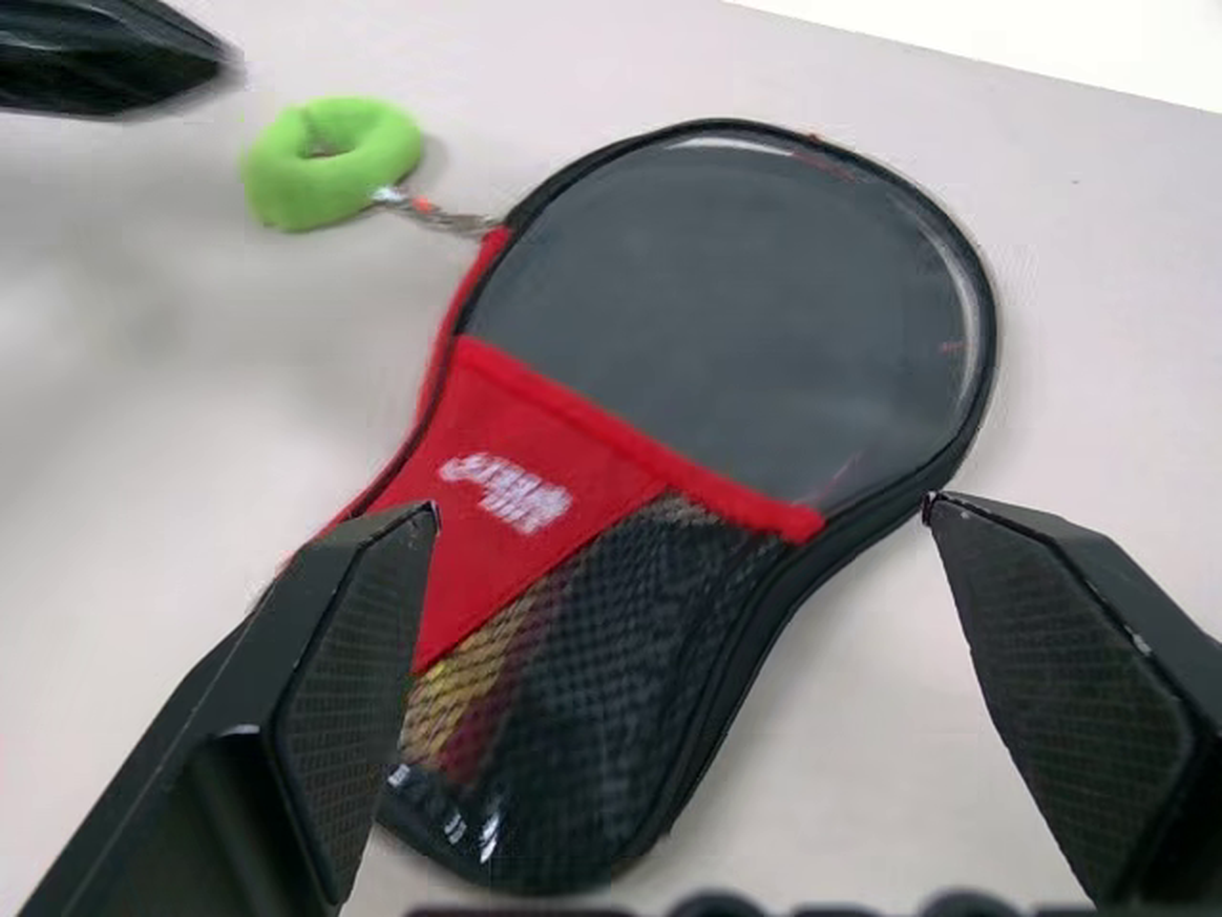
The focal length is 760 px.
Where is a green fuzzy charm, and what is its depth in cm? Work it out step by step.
Pixel: (316, 167)
Edges: (245, 186), (418, 132)
Size in the image = √((418 - 245)² + (186 - 132)²) = 181 px
Physical size ≈ 7.5 cm
Depth = focal length × physical size / size in the image = 760 × 7.5 / 181 = 31.5 cm
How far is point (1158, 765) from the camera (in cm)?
6.2
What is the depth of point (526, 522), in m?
0.215
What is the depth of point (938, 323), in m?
0.276
